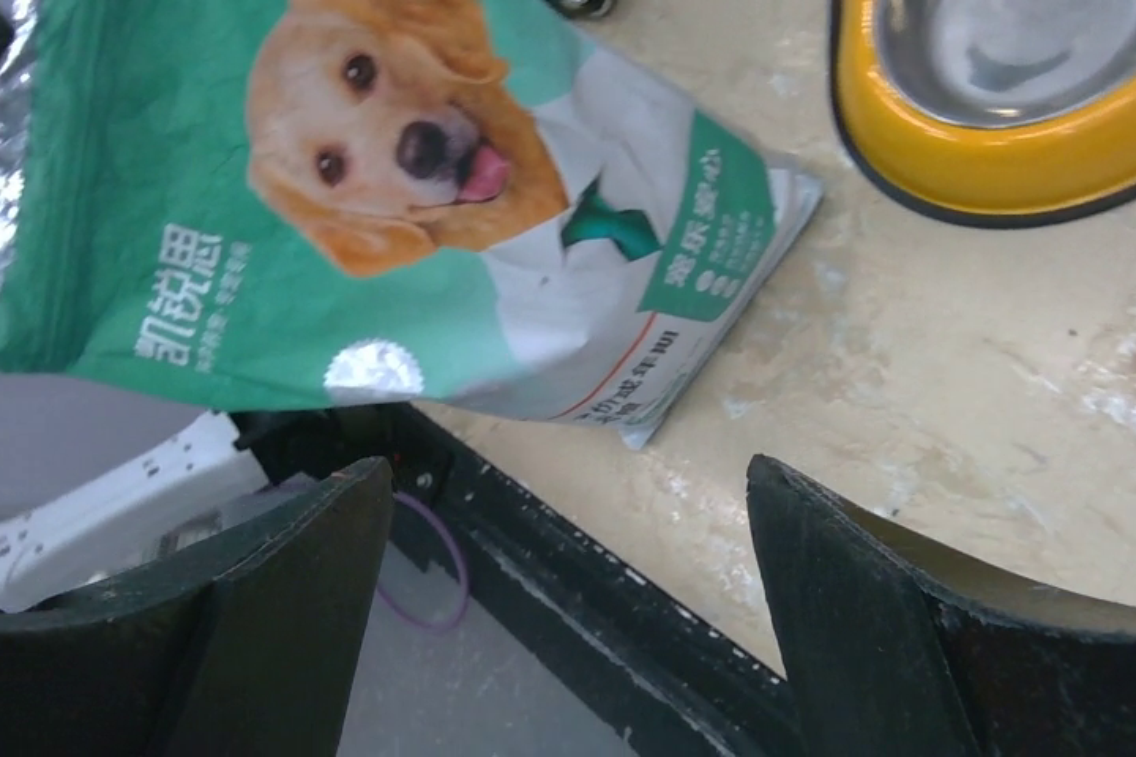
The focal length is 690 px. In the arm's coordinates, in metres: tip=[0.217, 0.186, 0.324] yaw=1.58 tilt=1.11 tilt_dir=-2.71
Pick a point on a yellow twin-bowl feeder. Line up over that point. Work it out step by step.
Yellow twin-bowl feeder: pixel (1024, 109)
Spot straight below the gripper: (910, 494)
Offset right in the image ~ 0.075 m
Offset up in the image ~ 0.189 m
Image right, in the arm's axes = (cos(yaw), sin(yaw)) = (cos(1.58), sin(1.58)) = (-0.009, 1.000)
Image up, in the arm's axes = (-sin(yaw), cos(yaw)) = (-1.000, -0.009)
Move = offset right * image right + offset up * image up = 0.075 * (-0.009, 1.000) + 0.189 * (-1.000, -0.009) = (-0.190, 0.073) m
Goal = tip + move = (0.217, 0.186) + (-0.190, 0.073) = (0.027, 0.259) m
Length of the move = sqrt((-0.190)**2 + 0.073**2) = 0.204 m
Lined up before the move (within 0.02 m)? 0.204 >= 0.02, so no
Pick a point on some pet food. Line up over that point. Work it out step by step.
Pet food: pixel (355, 201)
Spot straight below the gripper: (910, 494)
Offset right in the image ~ -0.128 m
Offset up in the image ~ 0.114 m
Image right, in the arm's axes = (cos(yaw), sin(yaw)) = (cos(1.58), sin(1.58)) = (-0.009, 1.000)
Image up, in the arm's axes = (-sin(yaw), cos(yaw)) = (-1.000, -0.009)
Move = offset right * image right + offset up * image up = -0.128 * (-0.009, 1.000) + 0.114 * (-1.000, -0.009) = (-0.113, -0.129) m
Goal = tip + move = (0.217, 0.186) + (-0.113, -0.129) = (0.104, 0.057) m
Length of the move = sqrt((-0.113)**2 + (-0.129)**2) = 0.171 m
Lined up before the move (within 0.02 m)? 0.171 >= 0.02, so no
